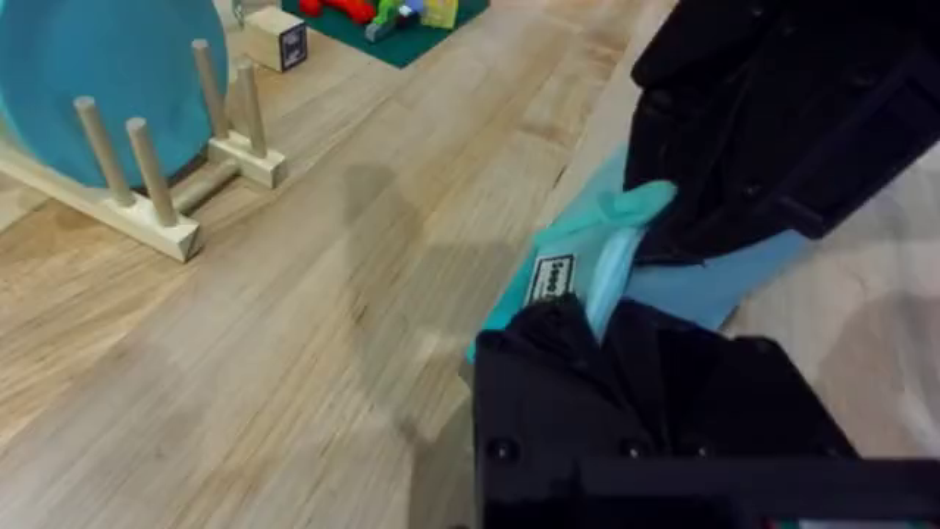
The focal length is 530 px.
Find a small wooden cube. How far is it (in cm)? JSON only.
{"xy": [276, 40], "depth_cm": 36.3}
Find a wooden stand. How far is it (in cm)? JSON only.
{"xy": [100, 144], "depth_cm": 23.4}
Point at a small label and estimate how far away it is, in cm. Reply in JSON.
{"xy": [554, 279], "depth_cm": 20.9}
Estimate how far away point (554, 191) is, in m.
0.354
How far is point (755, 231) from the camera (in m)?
0.159
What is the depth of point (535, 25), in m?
0.506
